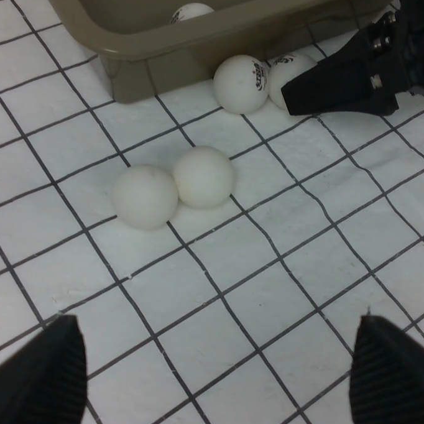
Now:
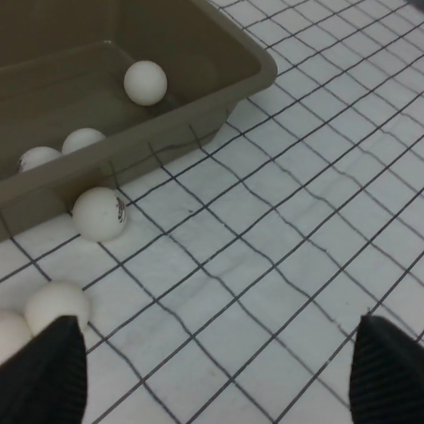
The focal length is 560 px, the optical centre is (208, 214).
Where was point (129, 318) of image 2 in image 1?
[270, 195]
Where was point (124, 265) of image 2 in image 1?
[268, 143]
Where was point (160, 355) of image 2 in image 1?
[300, 237]
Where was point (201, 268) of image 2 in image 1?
[348, 157]
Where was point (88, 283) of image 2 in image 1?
[232, 155]
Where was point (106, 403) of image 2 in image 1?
[242, 272]
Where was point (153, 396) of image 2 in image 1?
[290, 274]
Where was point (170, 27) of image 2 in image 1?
out of view
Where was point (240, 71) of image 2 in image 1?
out of view
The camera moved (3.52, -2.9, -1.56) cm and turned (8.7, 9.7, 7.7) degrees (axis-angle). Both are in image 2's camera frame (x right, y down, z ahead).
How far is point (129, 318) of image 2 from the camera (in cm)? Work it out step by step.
Match in image 1: (270, 195)
Lens distortion: small
Without the rotation = (270, 195) rotated by (-8.7, -9.7, -7.7) degrees = (178, 278)
Disparity in x = 178 − 129 = 49 px
Pixels from centre = 178 − 208 = -30 px
Depth = (focal length × move right − pixels from centre × move ahead) / disparity = (560 × 3.52 − (-30) × (-1.56)) / 49 = (1971.2 − 46.8) / 49 = 1924.4 / 49 = 39.3 cm
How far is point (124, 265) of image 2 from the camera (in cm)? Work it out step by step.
Match in image 1: (268, 143)
Lens distortion: small
Without the rotation = (268, 143) rotated by (-8.7, -9.7, -7.7) degrees = (169, 227)
Disparity in x = 169 − 124 = 45 px
Pixels from centre = 169 − 208 = -39 px
Depth = (focal length × move right − pixels from centre × move ahead) / disparity = (560 × 3.52 − (-39) × (-1.56)) / 45 = (1971.2 − 60.84) / 45 = 1910.36 / 45 = 42.5 cm
